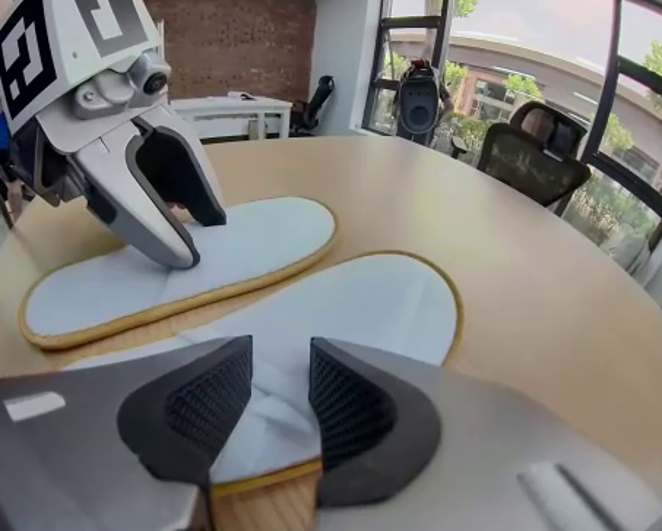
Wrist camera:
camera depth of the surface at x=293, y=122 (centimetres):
277.6
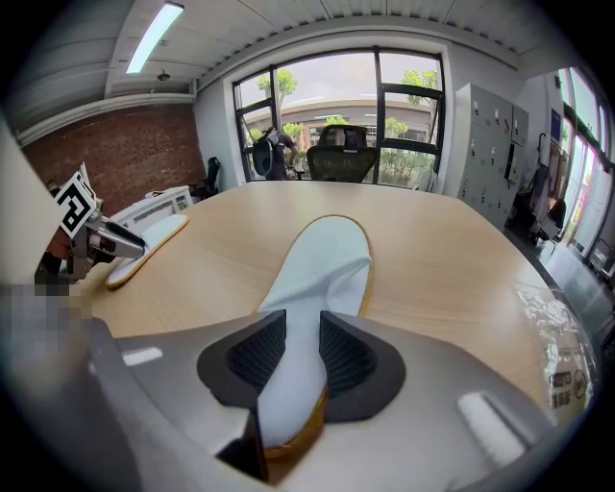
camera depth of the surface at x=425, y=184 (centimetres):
151.8
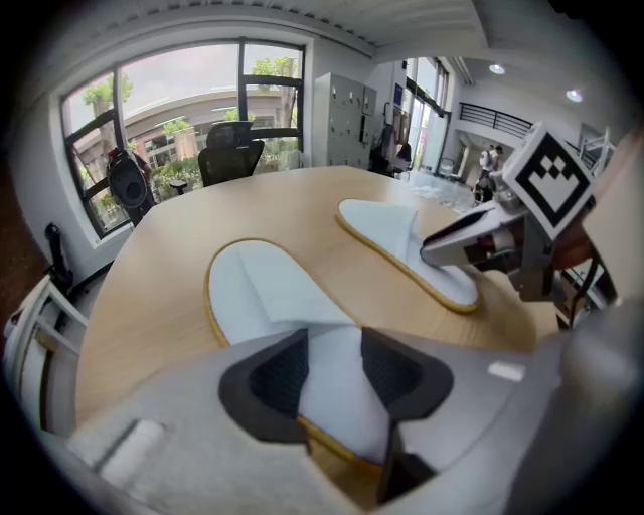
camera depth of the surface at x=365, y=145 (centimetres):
203.3
